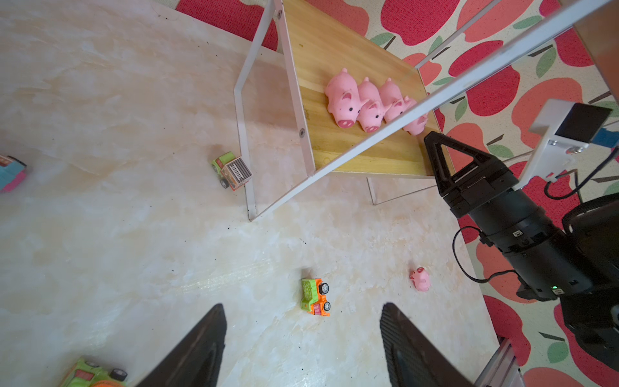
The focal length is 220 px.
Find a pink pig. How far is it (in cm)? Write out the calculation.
Location: (340, 90)
Edge pixels: (330, 79), (356, 117)
Apparent size = sqrt((356 - 330)^2 + (117 - 79)^2) = 46 px
True size ≈ 4.2 cm
Distance = focal length * true size / apparent size = 220 * 4.2 / 46 = 20.1 cm
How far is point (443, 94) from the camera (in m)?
0.106
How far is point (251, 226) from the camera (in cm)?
30.4
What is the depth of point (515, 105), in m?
0.621
